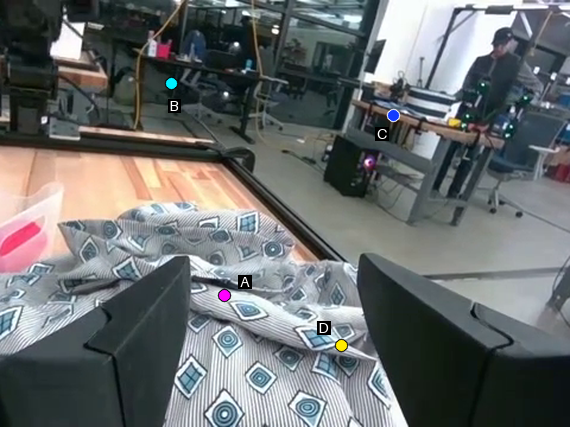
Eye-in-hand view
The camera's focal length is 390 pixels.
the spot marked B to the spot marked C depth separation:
1.2 m
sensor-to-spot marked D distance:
0.2 m
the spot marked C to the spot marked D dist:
3.3 m
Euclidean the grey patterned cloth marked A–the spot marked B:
4.7 m
